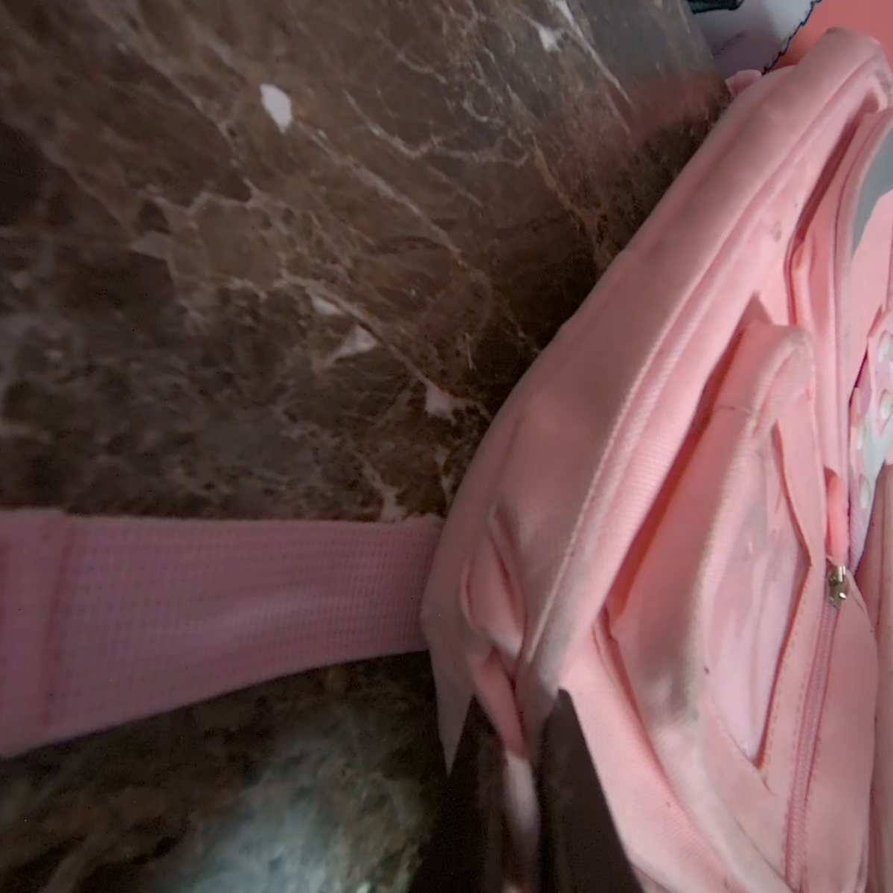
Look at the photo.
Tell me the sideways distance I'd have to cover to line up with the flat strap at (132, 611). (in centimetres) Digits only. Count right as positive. -5.7
